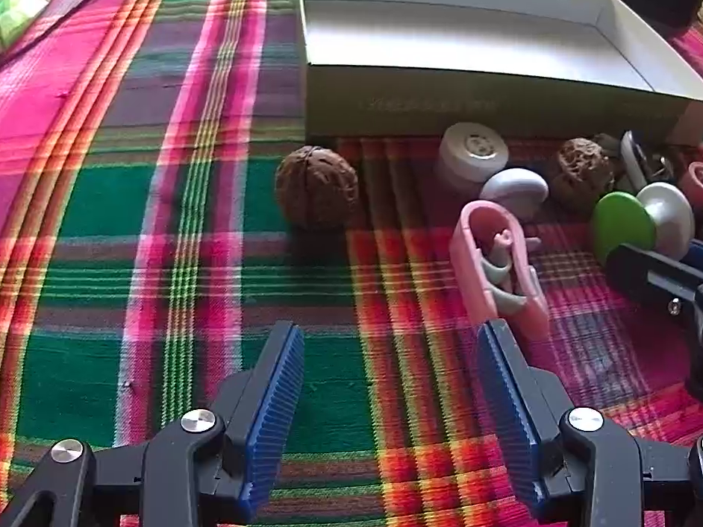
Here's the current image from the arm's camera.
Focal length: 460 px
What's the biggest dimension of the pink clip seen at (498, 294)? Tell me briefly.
The actual length of the pink clip seen at (498, 294) is close to 4.4 centimetres.
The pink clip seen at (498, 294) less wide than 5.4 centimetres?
Yes
